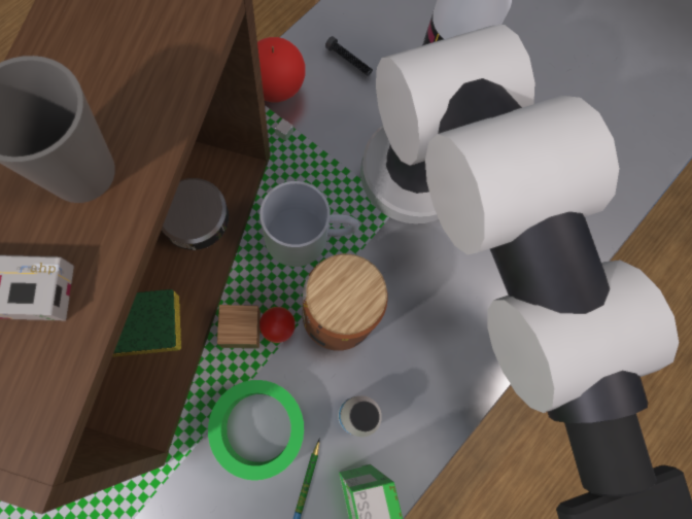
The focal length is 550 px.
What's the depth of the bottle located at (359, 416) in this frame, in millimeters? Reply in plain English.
The bottle located at (359, 416) sits about 557 mm away.

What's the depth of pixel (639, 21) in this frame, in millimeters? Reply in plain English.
Pixel (639, 21) sits about 832 mm away.

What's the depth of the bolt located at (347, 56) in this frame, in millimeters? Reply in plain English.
The bolt located at (347, 56) sits about 763 mm away.

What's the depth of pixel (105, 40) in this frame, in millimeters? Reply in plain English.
Pixel (105, 40) sits about 407 mm away.

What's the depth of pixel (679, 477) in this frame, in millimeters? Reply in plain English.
Pixel (679, 477) sits about 513 mm away.

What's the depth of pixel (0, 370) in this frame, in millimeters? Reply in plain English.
Pixel (0, 370) sits about 337 mm away.

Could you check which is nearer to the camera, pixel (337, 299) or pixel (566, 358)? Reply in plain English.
Pixel (566, 358), by the look of it.

